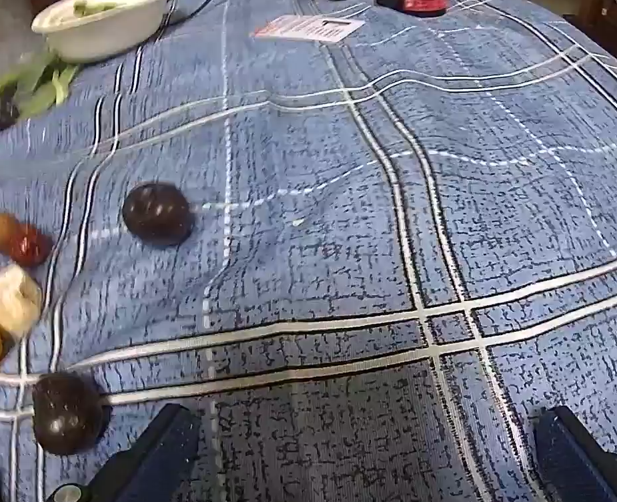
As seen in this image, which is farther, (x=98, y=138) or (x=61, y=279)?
(x=98, y=138)

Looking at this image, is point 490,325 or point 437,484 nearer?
point 437,484

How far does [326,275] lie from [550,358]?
0.080 metres

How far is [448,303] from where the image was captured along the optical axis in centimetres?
13.0

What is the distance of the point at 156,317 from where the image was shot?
0.453 feet

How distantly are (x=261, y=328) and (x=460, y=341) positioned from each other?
64 millimetres

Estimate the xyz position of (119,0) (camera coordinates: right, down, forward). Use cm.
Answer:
(-21.2, -27.0, 34.7)

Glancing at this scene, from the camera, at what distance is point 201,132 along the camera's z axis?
212 millimetres

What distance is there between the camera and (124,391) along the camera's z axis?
0.121 meters

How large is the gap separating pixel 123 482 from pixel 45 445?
57 millimetres

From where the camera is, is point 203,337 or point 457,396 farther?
point 203,337

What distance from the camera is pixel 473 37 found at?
0.261m

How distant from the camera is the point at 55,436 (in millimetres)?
99

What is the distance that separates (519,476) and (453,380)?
36 millimetres

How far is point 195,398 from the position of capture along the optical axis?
118mm

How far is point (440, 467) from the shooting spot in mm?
96

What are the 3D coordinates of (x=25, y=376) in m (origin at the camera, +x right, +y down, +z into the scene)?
(-0.115, 0.045, 0.129)
